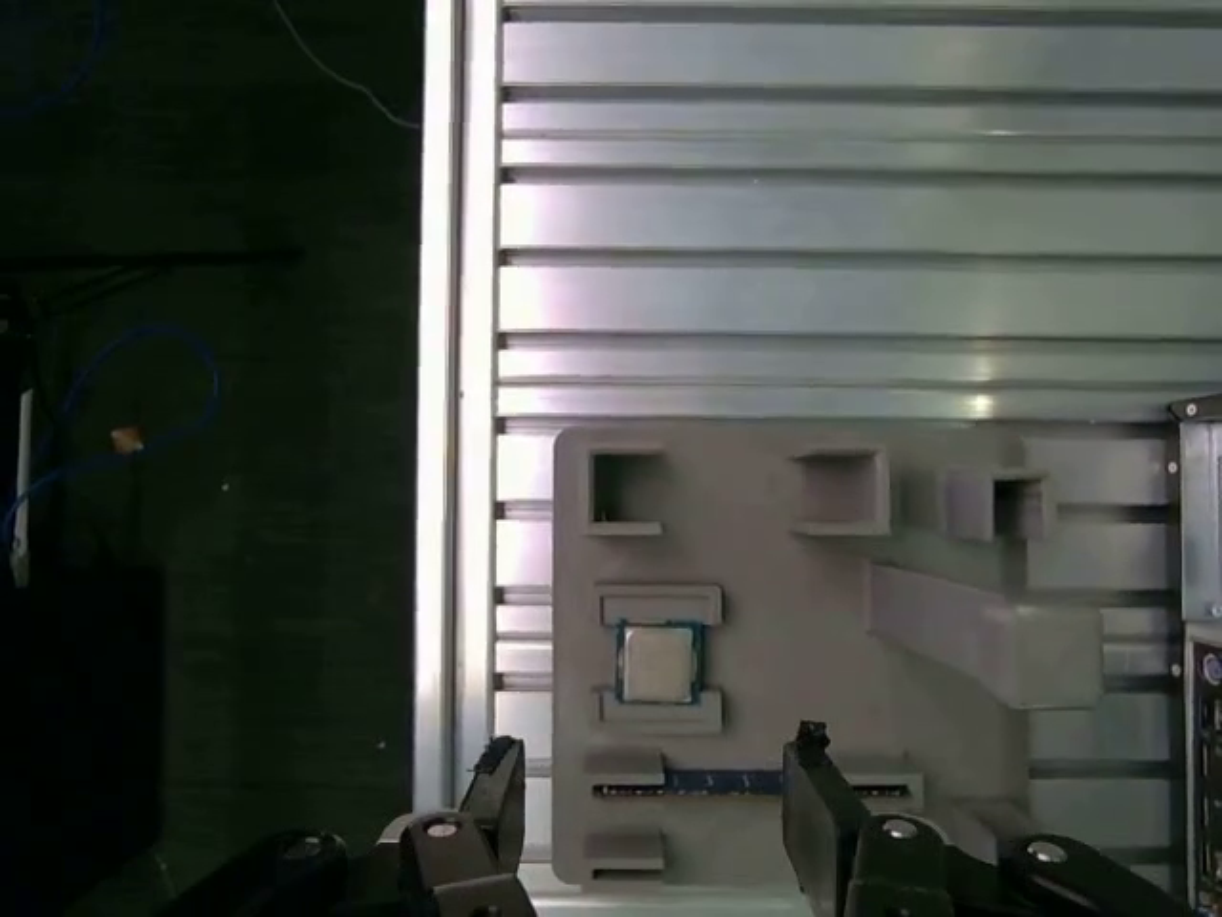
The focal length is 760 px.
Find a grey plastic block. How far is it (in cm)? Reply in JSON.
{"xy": [1037, 658], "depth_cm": 20.7}
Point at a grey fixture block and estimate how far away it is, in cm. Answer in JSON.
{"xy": [846, 476], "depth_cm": 34.2}
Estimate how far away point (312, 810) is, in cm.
119.2
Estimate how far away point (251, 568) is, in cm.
121.2
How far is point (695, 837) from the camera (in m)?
0.344
